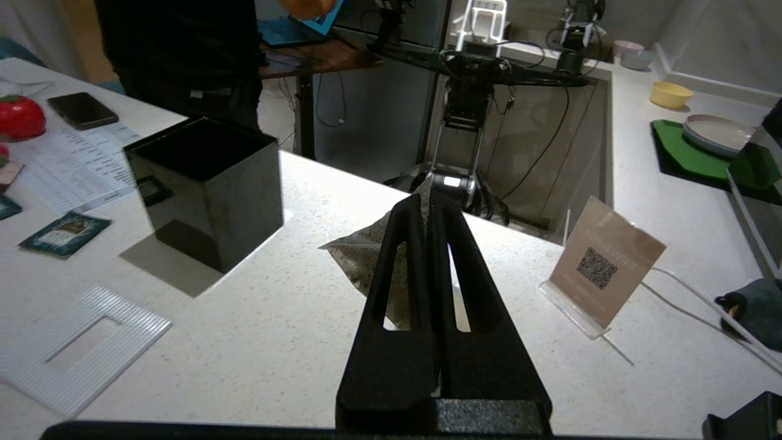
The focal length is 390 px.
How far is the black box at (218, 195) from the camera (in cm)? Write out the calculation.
Actual span ≈ 20.7 cm
Opposite edges: (190, 119), (242, 258)
Apparent span = √((242 − 190)² + (258 − 119)²) = 148 px
Distance = focal length × actual span ÷ apparent span = 390 × 20.7 ÷ 148 = 54.5 cm
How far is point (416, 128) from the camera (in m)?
1.563
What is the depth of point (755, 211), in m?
0.688
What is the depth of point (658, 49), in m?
1.504
